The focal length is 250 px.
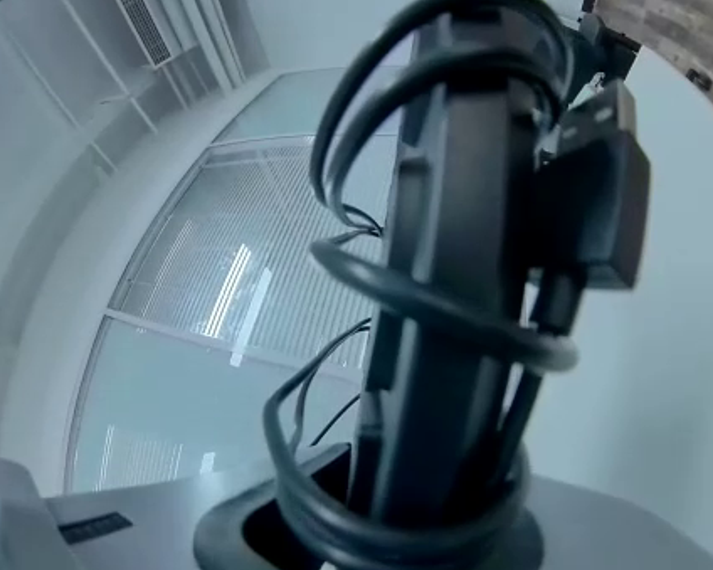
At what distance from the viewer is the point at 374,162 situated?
3.202ft

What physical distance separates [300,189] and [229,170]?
45.1 centimetres

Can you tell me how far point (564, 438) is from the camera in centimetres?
36.2

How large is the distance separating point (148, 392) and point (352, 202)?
3.078ft

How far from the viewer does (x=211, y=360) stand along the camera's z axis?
68.5 cm

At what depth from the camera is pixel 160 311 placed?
80.3 centimetres

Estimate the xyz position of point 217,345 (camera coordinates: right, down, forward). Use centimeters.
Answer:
(-41.9, 17.3, 70.4)

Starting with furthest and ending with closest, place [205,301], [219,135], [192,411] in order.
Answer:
[219,135] > [205,301] > [192,411]

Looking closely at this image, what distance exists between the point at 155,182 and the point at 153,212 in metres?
0.277

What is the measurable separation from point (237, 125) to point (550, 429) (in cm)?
188.4

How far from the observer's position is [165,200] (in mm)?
1067

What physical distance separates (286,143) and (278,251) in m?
0.630

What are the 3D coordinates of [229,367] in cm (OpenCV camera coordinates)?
(-36.7, 22.8, 66.8)

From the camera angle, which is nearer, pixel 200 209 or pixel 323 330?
pixel 323 330

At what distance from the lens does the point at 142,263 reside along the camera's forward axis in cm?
94.9

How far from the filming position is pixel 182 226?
3.289 ft

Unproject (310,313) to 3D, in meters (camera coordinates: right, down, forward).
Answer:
(-0.133, 0.081, 0.718)

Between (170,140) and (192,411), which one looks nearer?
(192,411)

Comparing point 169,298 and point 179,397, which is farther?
point 169,298

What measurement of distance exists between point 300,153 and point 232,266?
59.4cm

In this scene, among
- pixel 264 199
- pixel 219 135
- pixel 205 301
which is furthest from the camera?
pixel 219 135

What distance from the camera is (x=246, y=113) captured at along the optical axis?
138.0 cm

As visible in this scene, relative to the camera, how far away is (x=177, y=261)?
90.9 centimetres
